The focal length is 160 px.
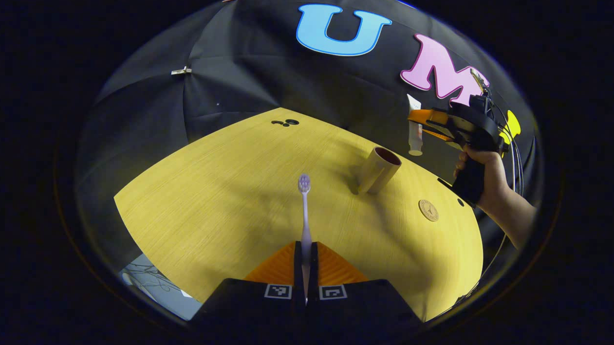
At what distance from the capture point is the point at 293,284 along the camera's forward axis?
0.230 feet

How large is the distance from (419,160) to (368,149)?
0.954 feet

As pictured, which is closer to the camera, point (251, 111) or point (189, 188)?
point (189, 188)

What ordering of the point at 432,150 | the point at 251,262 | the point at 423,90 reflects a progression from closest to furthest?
the point at 251,262
the point at 423,90
the point at 432,150

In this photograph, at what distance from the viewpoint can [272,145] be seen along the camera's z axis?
42.4cm

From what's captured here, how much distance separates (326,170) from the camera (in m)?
0.39

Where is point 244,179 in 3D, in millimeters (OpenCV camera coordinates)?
(-126, 16, 295)

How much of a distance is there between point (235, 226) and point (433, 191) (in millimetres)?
646

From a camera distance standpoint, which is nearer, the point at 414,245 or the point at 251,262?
the point at 251,262

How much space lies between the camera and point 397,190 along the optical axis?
0.40m

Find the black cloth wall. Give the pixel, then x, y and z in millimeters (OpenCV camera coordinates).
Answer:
(269, 80), at (-162, -458, 559)

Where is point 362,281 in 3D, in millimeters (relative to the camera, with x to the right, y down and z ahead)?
(32, 71, 64)

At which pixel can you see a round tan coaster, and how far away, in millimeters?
(428, 210), 352 millimeters

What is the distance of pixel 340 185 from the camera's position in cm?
35.6

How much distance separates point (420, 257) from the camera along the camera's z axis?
0.721ft

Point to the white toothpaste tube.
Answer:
[414,131]

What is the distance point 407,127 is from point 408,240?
1.661 feet

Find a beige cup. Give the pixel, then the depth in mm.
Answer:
(379,170), 307 mm

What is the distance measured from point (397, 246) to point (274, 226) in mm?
242

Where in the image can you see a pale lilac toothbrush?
(305, 211)

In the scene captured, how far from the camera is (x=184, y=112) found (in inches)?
18.79

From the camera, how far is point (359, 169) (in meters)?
0.44

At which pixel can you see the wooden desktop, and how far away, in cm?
(216,202), 23.4 cm
